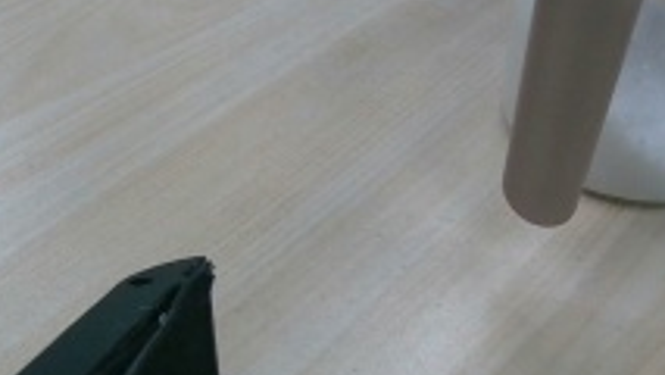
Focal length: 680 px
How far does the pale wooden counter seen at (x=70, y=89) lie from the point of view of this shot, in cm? Roughly 23.0 centimeters
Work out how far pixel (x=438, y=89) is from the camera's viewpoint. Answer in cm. Roughly 21.7 centimeters
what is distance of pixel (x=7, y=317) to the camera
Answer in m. Roughly 0.172 meters
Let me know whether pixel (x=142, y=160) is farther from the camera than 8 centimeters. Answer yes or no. Yes
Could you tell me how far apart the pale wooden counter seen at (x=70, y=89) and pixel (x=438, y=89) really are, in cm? Roughly 11.7 centimeters
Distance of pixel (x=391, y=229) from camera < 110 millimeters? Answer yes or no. No
